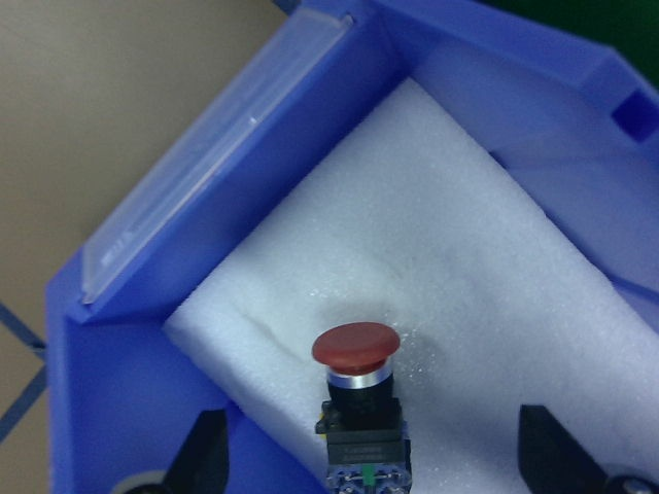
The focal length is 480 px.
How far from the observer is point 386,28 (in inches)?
6.40

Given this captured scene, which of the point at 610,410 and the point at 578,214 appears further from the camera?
the point at 610,410

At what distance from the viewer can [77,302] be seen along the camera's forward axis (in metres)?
0.187

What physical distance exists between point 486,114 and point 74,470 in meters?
0.173

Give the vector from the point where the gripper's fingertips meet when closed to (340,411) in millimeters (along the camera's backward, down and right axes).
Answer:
(-22, 5, -9)

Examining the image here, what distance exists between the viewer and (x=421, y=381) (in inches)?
8.05

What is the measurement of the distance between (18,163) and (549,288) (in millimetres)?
252

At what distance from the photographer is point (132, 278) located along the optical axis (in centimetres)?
18.4

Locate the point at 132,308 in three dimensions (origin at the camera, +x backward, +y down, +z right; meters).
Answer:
(-0.199, 0.025, -0.083)

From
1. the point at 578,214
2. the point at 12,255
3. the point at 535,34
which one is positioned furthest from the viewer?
the point at 12,255

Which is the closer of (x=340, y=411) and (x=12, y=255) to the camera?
(x=340, y=411)

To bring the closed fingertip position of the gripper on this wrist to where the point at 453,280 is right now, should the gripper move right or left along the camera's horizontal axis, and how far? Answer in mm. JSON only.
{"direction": "right", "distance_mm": 38}

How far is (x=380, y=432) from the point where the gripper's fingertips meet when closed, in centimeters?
2.3

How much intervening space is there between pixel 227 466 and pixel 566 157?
13.4 cm

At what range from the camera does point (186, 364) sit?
0.213 m

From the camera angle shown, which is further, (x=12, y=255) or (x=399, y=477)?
(x=12, y=255)

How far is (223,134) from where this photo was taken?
0.180 meters

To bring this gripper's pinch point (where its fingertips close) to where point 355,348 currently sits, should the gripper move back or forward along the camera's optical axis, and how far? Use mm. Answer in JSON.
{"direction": "forward", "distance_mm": 19}

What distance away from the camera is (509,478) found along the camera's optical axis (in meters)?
0.209

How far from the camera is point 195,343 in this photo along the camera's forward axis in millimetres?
214

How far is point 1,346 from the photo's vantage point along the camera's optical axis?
0.246m

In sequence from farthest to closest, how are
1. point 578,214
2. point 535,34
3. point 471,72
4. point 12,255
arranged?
1. point 12,255
2. point 578,214
3. point 471,72
4. point 535,34

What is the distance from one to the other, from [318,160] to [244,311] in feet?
0.240

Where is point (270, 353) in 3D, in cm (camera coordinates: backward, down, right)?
(-20.8, 4.6, -2.7)

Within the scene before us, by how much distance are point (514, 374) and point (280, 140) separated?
0.447ft

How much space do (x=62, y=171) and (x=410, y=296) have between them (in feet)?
0.581

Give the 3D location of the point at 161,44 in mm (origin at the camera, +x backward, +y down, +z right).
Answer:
(-221, -95, -79)
